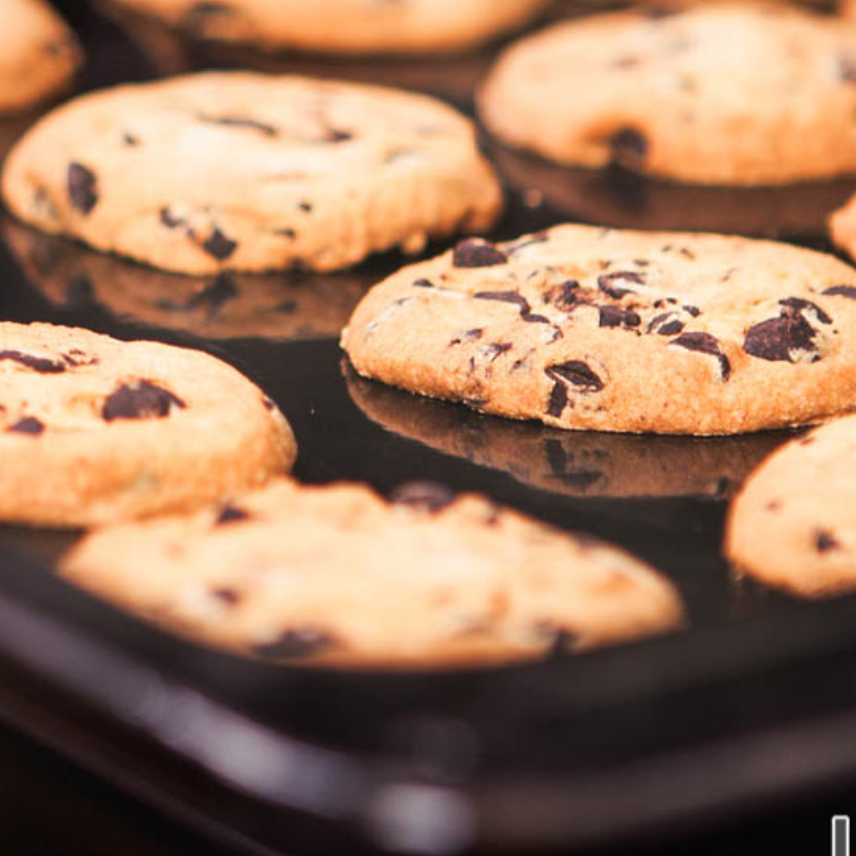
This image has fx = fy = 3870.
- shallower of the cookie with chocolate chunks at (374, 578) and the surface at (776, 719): the surface at (776, 719)
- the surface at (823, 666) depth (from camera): 0.399 metres
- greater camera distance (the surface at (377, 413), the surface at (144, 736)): the surface at (377, 413)
